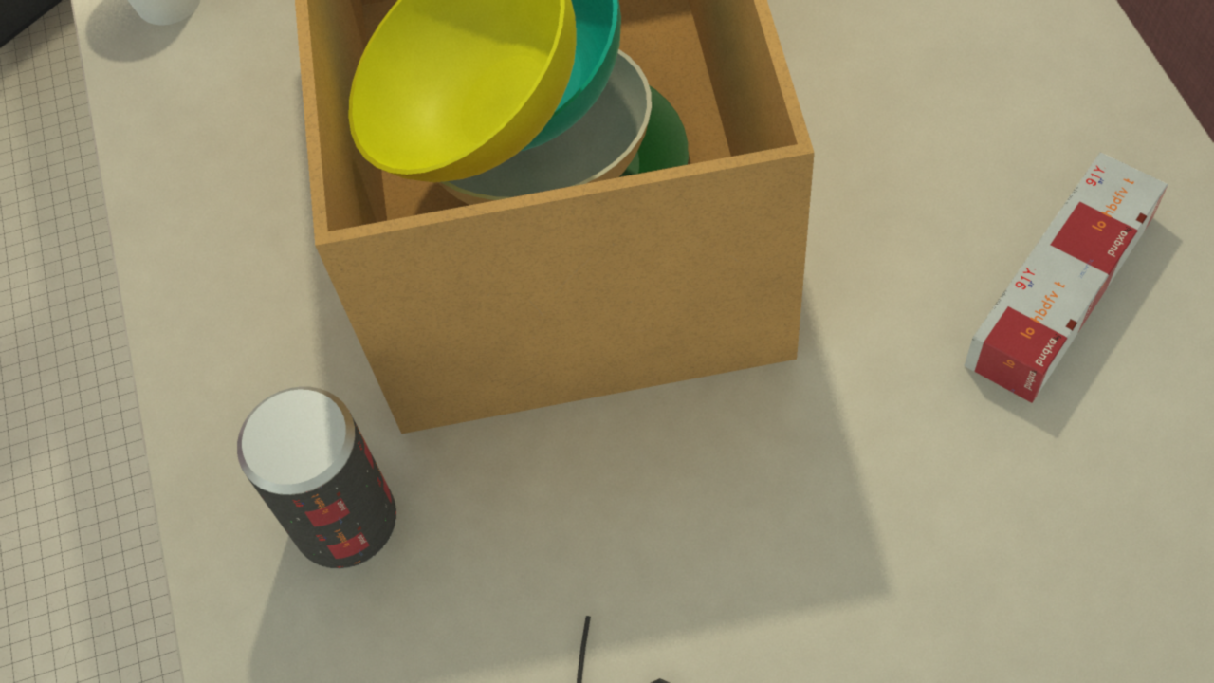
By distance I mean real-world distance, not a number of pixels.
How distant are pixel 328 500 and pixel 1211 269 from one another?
23.01 inches

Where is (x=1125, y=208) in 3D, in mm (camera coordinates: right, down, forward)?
(333, -86, 912)

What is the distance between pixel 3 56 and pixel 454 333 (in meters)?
1.673

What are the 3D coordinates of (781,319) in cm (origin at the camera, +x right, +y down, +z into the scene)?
(10.7, -1.4, 87.1)

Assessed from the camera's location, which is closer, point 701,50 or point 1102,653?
point 1102,653

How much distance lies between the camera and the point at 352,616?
856mm

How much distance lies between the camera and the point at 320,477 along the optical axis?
76.9 cm

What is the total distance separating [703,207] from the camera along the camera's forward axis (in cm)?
75.4

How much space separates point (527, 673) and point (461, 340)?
0.652 feet

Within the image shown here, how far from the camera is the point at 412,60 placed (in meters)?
0.884

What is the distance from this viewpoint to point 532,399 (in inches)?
35.64

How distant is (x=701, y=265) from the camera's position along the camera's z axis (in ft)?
2.634

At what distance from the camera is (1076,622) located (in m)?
0.821

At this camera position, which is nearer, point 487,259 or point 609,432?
point 487,259

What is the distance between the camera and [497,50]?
0.878 meters

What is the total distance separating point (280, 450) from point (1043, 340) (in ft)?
1.509

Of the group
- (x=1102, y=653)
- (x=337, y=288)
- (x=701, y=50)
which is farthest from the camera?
(x=701, y=50)
